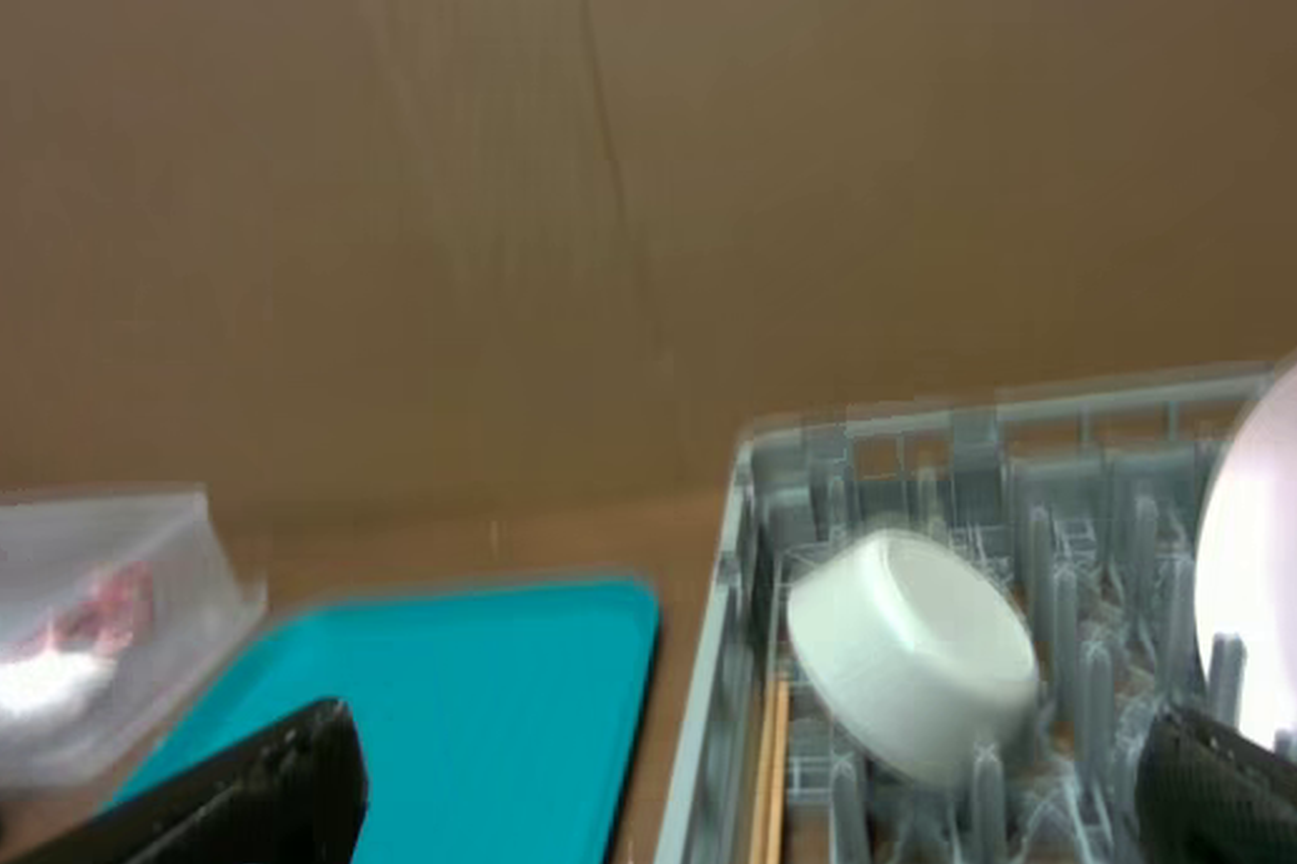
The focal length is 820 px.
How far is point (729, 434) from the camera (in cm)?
68.4
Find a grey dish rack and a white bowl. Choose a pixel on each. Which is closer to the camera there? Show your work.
Grey dish rack: at (1050, 477), depth ≈ 51.6 cm
White bowl: at (912, 642), depth ≈ 31.8 cm
Depths: 31.8 < 51.6
Closer: white bowl
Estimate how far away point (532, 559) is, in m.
0.654
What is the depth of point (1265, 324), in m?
0.608
